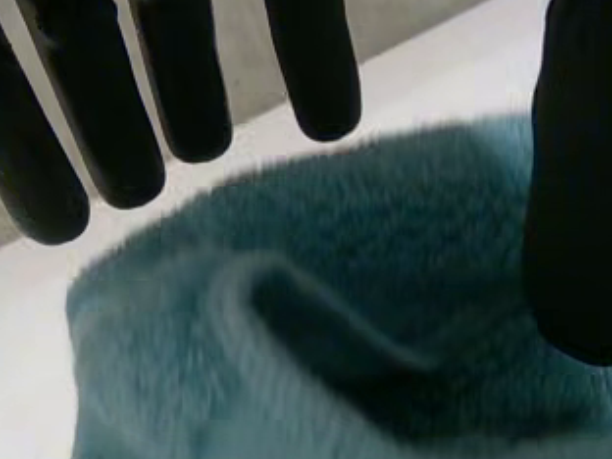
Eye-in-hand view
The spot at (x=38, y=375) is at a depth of 38 centimeters.
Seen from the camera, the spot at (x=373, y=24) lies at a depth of 68 centimeters.
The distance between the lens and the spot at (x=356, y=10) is 67 centimeters.
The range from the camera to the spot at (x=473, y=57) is 57 centimeters.
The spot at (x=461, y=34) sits 64 centimeters from the camera.
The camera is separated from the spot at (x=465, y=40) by 62 centimeters.
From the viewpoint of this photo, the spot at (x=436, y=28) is 69 centimeters away.
